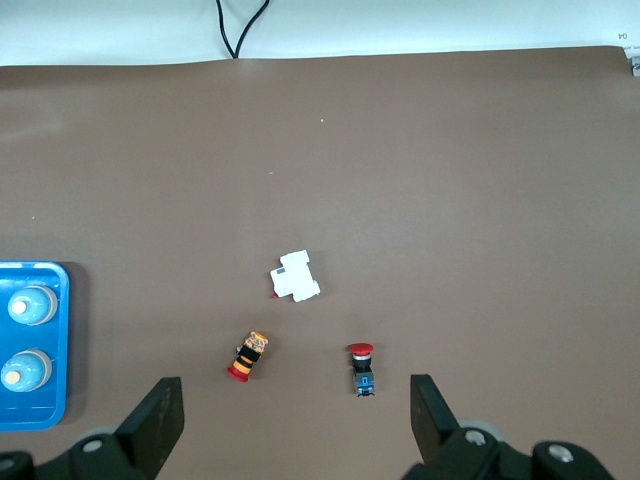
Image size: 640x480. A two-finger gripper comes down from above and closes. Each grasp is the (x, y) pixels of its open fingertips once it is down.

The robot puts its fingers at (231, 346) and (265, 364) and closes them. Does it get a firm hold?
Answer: Yes

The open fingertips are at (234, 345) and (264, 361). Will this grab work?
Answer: Yes

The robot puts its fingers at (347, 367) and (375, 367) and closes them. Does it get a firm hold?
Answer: Yes

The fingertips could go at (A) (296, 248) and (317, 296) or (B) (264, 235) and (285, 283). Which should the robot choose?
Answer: A

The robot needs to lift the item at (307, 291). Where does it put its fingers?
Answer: [[276, 260], [314, 298]]

